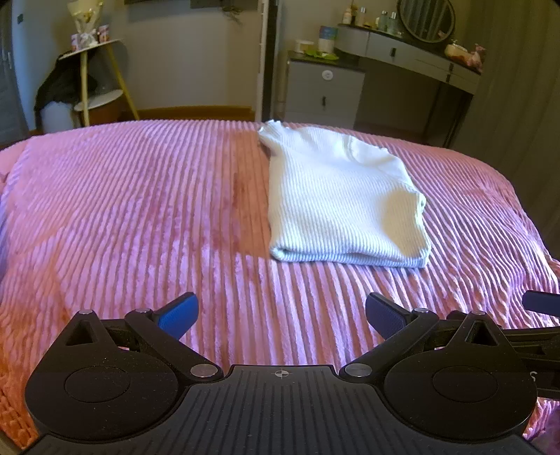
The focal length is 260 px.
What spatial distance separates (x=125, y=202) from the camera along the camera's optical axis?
12.51 inches

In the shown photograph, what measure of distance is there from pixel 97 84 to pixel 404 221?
2157 millimetres

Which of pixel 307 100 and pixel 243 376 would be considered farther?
pixel 307 100

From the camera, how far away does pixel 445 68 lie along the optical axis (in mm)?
1040

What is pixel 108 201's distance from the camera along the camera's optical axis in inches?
12.53

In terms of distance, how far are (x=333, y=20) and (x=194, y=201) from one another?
5.120ft

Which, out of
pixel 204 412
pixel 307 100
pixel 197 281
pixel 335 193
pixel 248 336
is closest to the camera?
pixel 204 412

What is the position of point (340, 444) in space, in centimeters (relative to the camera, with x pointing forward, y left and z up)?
(3.9, -1.1, -4.3)

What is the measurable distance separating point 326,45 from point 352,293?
61.06 inches

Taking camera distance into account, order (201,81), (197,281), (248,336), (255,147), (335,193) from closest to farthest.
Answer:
1. (248,336)
2. (197,281)
3. (335,193)
4. (255,147)
5. (201,81)

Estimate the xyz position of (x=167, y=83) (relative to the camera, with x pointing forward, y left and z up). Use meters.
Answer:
(1.516, 0.822, 1.062)

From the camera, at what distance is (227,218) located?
0.313 metres

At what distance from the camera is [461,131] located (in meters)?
1.293

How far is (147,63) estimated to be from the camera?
138.5cm

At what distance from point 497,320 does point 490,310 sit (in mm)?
18

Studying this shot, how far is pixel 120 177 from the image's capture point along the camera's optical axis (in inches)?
14.05

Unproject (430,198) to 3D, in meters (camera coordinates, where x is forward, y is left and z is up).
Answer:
(0.393, -0.248, 0.057)

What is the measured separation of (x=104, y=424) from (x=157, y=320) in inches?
2.29

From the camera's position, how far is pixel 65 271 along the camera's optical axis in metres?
0.229

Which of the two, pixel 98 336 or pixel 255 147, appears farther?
pixel 255 147

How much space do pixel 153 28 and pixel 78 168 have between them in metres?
1.585

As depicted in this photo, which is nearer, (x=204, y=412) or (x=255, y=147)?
(x=204, y=412)

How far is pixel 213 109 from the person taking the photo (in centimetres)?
167.8
